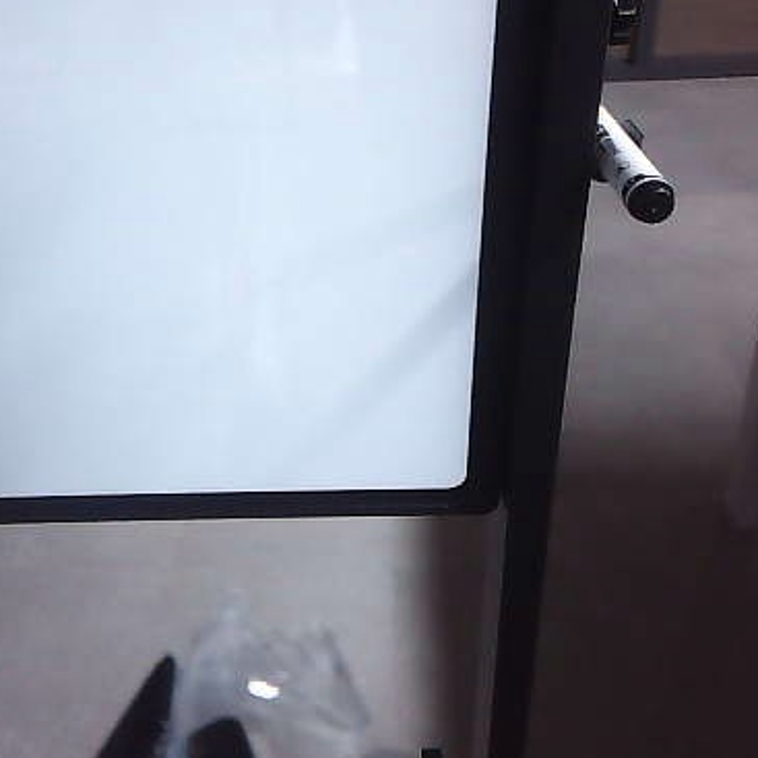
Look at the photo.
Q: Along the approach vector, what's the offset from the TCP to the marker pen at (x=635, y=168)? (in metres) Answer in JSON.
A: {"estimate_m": 0.269}
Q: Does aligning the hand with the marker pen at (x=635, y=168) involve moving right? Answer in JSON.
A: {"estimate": true}
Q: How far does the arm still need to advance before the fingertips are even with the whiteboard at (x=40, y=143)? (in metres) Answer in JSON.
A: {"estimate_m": 0.287}
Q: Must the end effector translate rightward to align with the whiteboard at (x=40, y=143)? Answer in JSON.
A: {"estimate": false}
